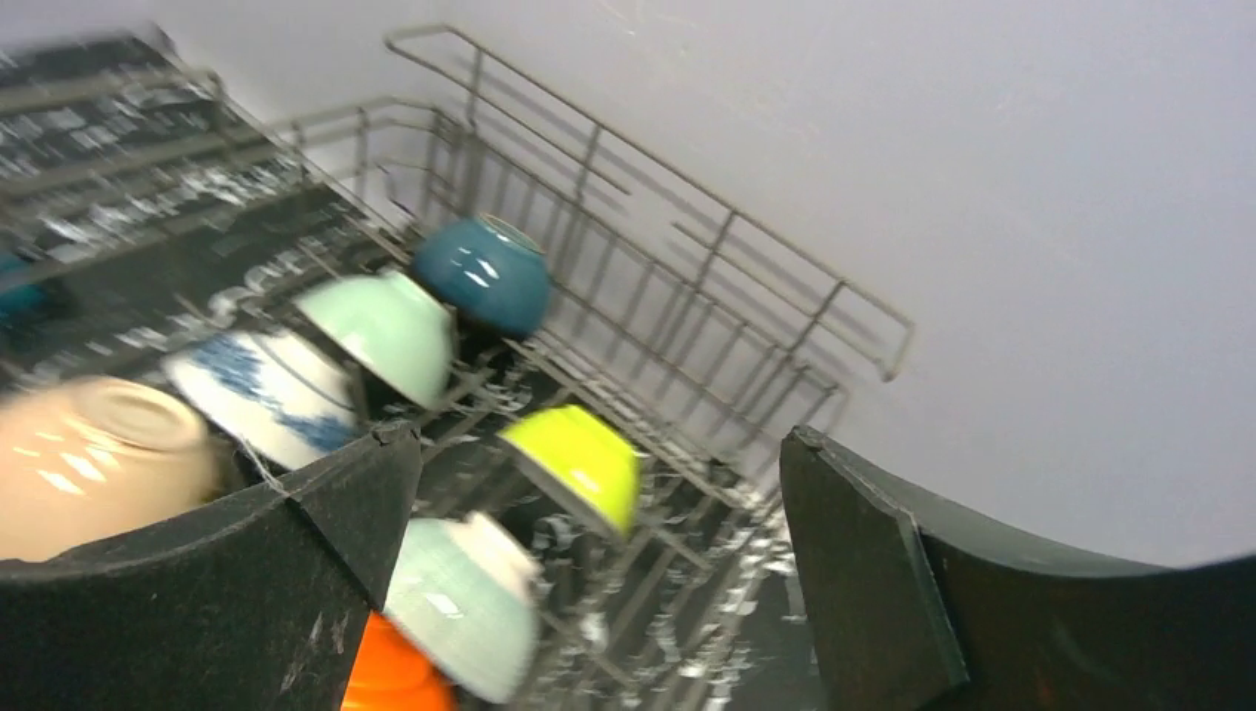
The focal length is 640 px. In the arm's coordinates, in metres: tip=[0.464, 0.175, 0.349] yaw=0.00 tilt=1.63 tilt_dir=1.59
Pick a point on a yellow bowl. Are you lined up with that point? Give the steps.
Yellow bowl: at (578, 459)
Where the gripper would land if it went straight down: below the picture
Offset right in the picture ≈ 0.044 m
Offset up in the picture ≈ 0.137 m
Picture right, in the arm's axes = (cos(yaw), sin(yaw)) = (cos(0.00), sin(0.00)) = (1.000, 0.000)
Picture up, in the arm's axes = (-sin(yaw), cos(yaw)) = (0.000, 1.000)
Move = offset right × picture right + offset up × picture up = 0.044 × (1.000, 0.000) + 0.137 × (0.000, 1.000) = (0.044, 0.137) m
Goal = tip + move = (0.464, 0.175) + (0.044, 0.137) = (0.508, 0.312) m
Distance to move = √(0.044² + 0.137²) = 0.144 m
Lined up (within 0.02 m)? 0.144 ≥ 0.02, so no
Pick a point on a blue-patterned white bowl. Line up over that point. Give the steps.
Blue-patterned white bowl: at (255, 378)
Where the gripper would land if it went straight down: below the picture
Offset right in the picture ≈ -0.144 m
Offset up in the picture ≈ 0.155 m
Picture right, in the arm's axes = (cos(yaw), sin(yaw)) = (cos(0.00), sin(0.00)) = (1.000, 0.000)
Picture up, in the arm's axes = (-sin(yaw), cos(yaw)) = (0.000, 1.000)
Move = offset right × picture right + offset up × picture up = -0.144 × (1.000, 0.000) + 0.155 × (0.000, 1.000) = (-0.144, 0.155) m
Goal = tip + move = (0.464, 0.175) + (-0.144, 0.155) = (0.320, 0.330) m
Distance to move = √((-0.144)² + 0.155²) = 0.212 m
Lined up before the move (within 0.02 m)? 0.212 ≥ 0.02, so no
